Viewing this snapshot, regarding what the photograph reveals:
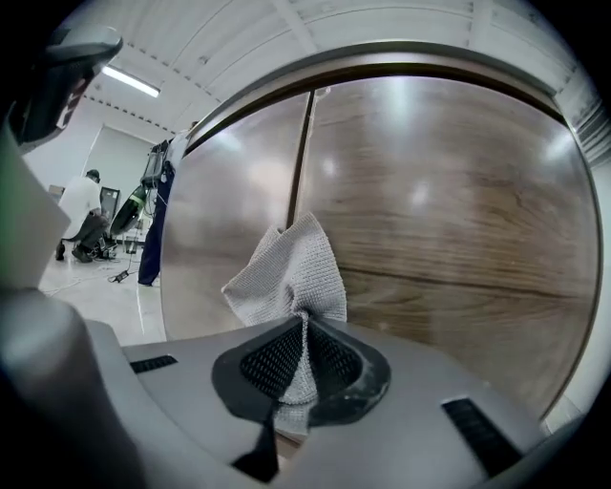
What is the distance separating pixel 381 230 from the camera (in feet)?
0.30

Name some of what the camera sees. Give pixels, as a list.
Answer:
- cloth (291, 273)

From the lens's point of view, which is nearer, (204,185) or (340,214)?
(340,214)

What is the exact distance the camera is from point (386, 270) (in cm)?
8.8

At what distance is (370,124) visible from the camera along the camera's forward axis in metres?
0.09

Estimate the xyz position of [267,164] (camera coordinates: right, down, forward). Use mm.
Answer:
(-40, -85, 135)

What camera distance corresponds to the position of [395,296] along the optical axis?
85 millimetres

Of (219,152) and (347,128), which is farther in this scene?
(219,152)

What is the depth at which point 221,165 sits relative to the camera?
0.17m

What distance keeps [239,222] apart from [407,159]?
164mm

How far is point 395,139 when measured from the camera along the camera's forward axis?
0.08m

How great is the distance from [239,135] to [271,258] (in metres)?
0.19

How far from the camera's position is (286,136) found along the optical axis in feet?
0.42

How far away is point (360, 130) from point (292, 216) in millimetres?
94

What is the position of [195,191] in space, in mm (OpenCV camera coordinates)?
(-193, -95, 204)

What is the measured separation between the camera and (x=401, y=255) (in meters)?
0.09

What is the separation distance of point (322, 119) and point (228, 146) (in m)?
0.14

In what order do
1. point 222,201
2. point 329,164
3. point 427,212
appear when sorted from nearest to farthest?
point 427,212 < point 329,164 < point 222,201
